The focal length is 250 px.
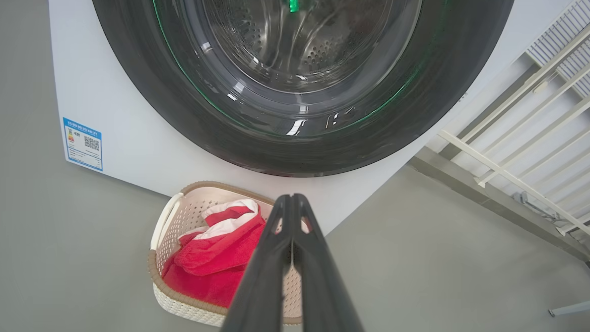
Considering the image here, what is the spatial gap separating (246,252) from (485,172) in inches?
67.01

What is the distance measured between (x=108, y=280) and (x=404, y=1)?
0.602 meters

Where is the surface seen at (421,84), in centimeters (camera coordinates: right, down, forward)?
(16.9, -10.8, 32.0)

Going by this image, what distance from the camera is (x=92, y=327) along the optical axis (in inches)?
13.59

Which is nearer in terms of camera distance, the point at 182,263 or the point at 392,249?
the point at 182,263

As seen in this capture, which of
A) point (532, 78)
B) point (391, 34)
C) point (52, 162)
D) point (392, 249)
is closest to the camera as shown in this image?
point (391, 34)

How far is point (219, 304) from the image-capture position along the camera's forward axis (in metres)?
0.382

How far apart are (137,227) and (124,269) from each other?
0.273ft

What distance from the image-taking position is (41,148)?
481 millimetres

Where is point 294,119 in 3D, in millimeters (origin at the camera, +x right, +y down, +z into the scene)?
(0, -76, 394)

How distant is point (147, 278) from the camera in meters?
0.424

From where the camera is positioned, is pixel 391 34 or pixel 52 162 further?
pixel 52 162

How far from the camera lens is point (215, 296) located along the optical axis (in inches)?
15.17

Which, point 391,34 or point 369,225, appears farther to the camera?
point 369,225

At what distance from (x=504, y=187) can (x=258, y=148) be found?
1.834 m

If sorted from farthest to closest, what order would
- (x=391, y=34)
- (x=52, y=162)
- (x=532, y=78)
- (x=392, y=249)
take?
(x=532, y=78) > (x=392, y=249) > (x=52, y=162) > (x=391, y=34)

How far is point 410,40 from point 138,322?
574 millimetres

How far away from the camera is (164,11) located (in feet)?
0.942

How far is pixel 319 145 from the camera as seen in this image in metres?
0.388

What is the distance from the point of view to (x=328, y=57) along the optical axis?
35.7 centimetres

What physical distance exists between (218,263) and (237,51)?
1.098ft

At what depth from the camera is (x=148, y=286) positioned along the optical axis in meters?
0.417

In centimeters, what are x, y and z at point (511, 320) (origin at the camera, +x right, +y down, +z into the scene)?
(77.2, 55.2, 84.4)
